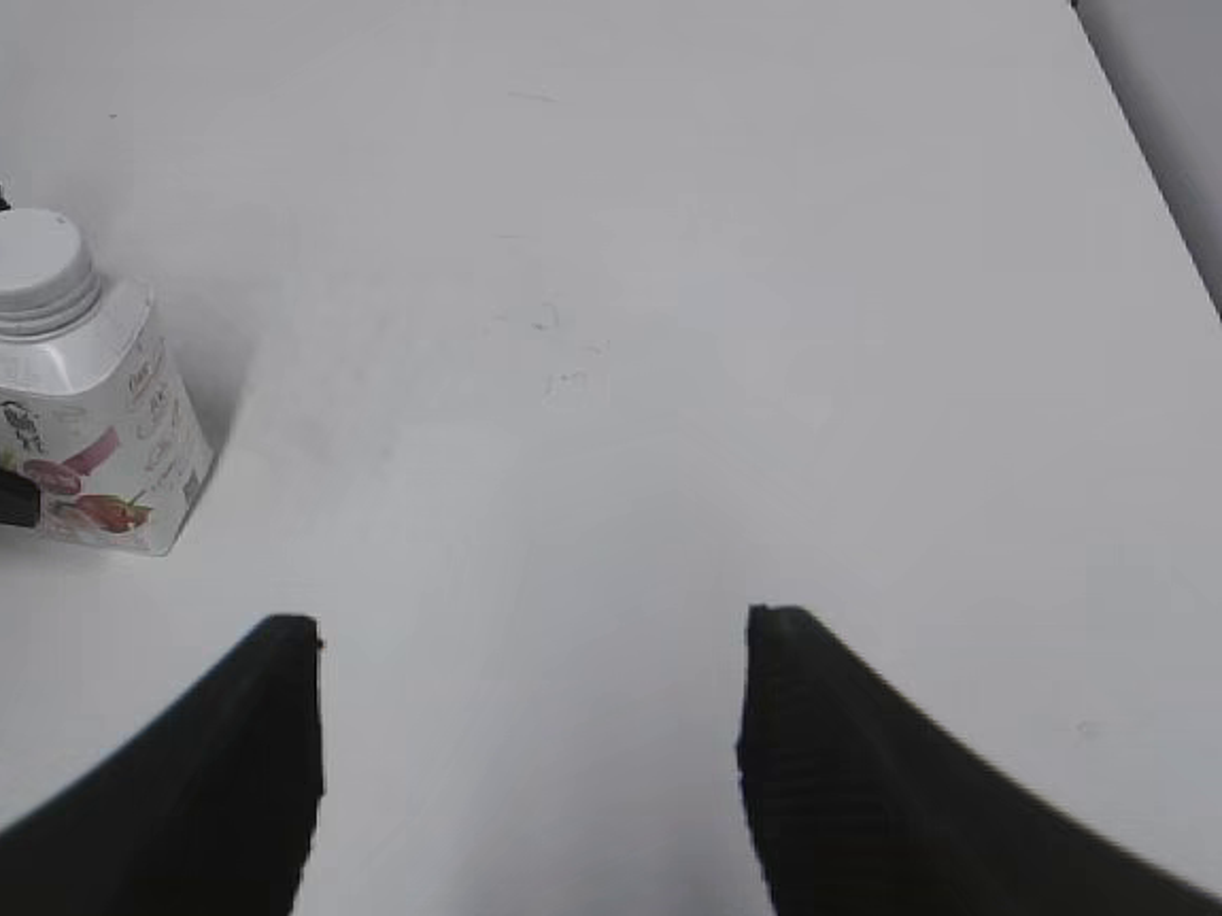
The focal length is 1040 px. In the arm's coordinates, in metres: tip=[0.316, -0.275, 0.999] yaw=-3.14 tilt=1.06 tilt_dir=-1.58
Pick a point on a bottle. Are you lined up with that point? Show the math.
Bottle: at (58, 362)
Spot straight below the gripper: below the image
Error right in the image ≈ -0.133 m
Error up in the image ≈ 0.159 m
Image right, in the arm's axes = (cos(yaw), sin(yaw)) = (cos(-3.14), sin(-3.14)) = (-1.000, -0.002)
Image up, in the arm's axes = (-sin(yaw), cos(yaw)) = (0.002, -1.000)
Move = error right × image right + error up × image up = -0.133 × (-1.000, -0.002) + 0.159 × (0.002, -1.000) = (0.133, -0.159) m
Goal = tip + move = (0.316, -0.275) + (0.133, -0.159) = (0.449, -0.434) m
Length of the move = √(0.133² + (-0.159)²) = 0.207 m
Lined up (within 0.02 m)? 0.207 ≥ 0.02, so no
